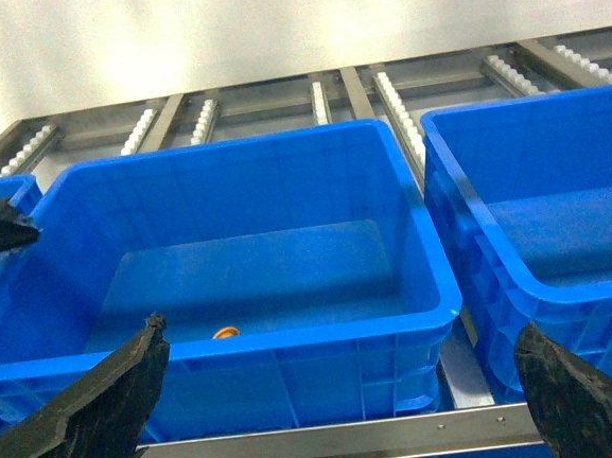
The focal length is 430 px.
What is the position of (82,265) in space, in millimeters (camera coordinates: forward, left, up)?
(552, 292, -49)

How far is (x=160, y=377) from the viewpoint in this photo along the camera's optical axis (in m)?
0.095

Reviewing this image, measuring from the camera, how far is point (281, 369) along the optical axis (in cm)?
33.2

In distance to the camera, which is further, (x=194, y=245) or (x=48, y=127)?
(x=48, y=127)

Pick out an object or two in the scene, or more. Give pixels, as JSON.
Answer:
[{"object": "plain white wall", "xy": [221, 33]}]

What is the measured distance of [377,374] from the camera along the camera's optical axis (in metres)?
0.346

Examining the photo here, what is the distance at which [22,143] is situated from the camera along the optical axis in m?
1.114

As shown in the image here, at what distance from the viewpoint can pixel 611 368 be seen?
36.4cm

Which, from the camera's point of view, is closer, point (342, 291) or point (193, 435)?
point (193, 435)

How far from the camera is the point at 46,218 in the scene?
0.498m

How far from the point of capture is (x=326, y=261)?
1.927 feet

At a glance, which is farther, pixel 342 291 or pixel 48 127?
pixel 48 127

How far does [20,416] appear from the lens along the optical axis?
36.7cm

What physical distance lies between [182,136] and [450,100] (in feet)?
2.249

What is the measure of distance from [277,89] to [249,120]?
10.8 cm

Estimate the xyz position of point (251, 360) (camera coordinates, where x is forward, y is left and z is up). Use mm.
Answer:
(321, 41, -101)

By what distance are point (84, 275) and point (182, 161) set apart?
0.197 meters
